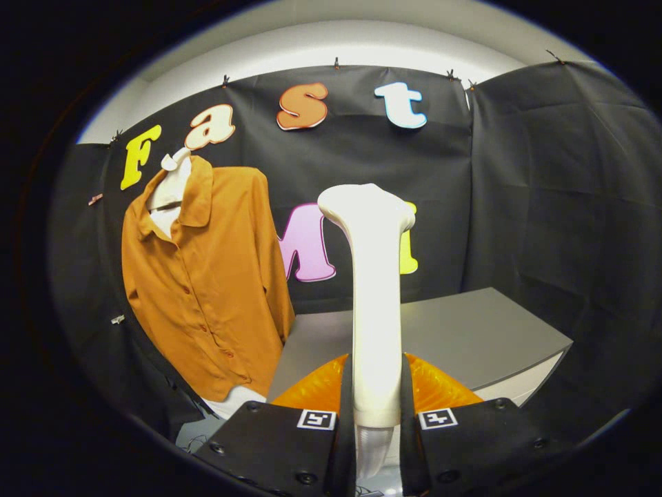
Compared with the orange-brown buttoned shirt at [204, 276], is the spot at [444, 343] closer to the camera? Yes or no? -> Yes.
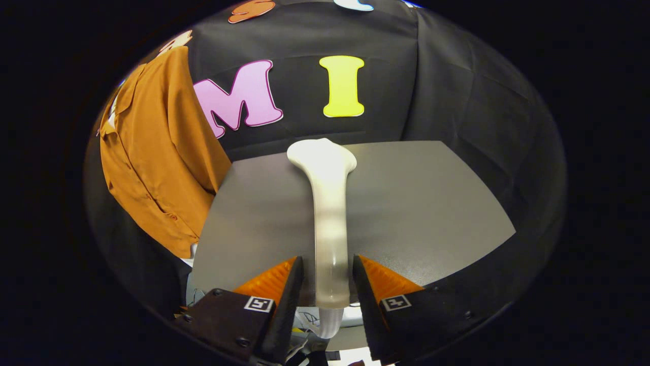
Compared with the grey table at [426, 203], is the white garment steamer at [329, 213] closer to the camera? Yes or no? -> Yes.
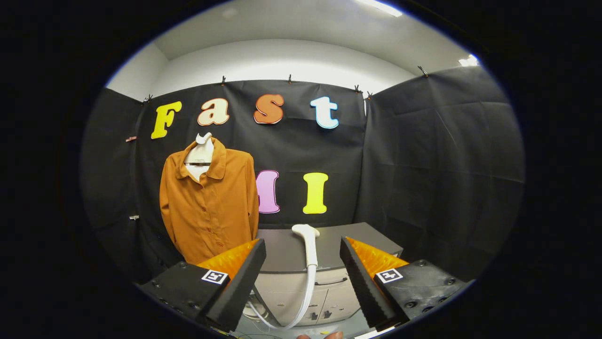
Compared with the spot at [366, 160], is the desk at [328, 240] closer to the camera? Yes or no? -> Yes.
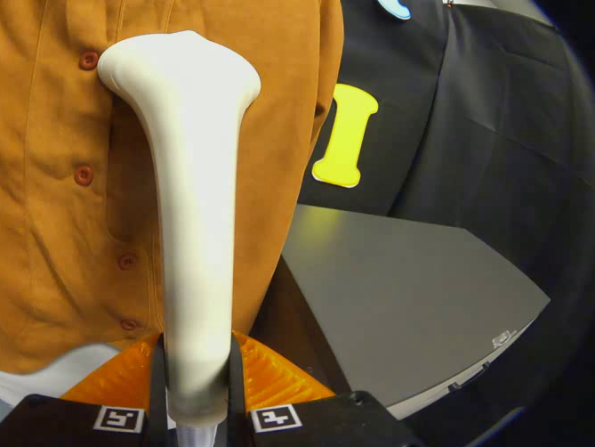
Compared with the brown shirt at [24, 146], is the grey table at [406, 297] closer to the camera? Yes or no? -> No.
